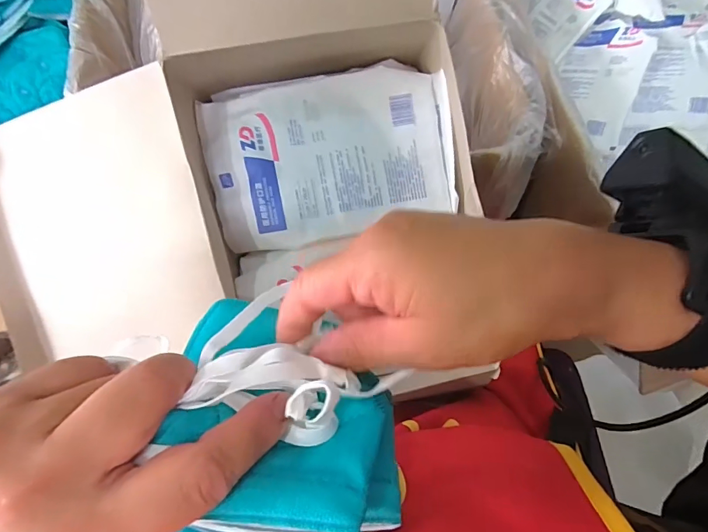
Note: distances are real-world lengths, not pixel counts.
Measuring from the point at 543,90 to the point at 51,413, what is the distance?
544 millimetres

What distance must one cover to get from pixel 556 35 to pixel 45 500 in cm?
72.8

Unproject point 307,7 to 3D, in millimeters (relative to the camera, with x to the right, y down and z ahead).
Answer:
(-31, -176, 290)

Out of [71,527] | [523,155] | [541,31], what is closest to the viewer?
[71,527]

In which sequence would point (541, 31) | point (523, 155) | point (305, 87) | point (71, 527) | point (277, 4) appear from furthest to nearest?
point (541, 31) > point (523, 155) > point (305, 87) > point (277, 4) > point (71, 527)

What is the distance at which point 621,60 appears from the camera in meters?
0.539

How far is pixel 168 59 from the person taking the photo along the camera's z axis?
286 mm

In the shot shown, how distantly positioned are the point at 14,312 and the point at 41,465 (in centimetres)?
28.8

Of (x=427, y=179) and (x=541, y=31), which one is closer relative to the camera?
(x=427, y=179)

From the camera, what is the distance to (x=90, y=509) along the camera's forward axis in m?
0.131

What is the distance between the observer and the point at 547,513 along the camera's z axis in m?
0.169

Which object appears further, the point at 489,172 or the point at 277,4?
the point at 489,172

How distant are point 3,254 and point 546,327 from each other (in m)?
0.412

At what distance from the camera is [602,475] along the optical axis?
0.492 metres

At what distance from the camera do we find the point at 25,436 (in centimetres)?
13.9

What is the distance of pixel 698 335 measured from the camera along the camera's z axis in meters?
0.150

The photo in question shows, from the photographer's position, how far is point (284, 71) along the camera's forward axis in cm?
37.1

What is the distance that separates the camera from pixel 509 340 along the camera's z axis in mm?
153

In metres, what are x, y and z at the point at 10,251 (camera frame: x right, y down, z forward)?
(-0.283, -0.012, 0.356)

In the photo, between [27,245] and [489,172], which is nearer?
[27,245]

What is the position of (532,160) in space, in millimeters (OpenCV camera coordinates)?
(215, -126, 495)

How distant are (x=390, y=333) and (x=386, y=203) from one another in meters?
0.199
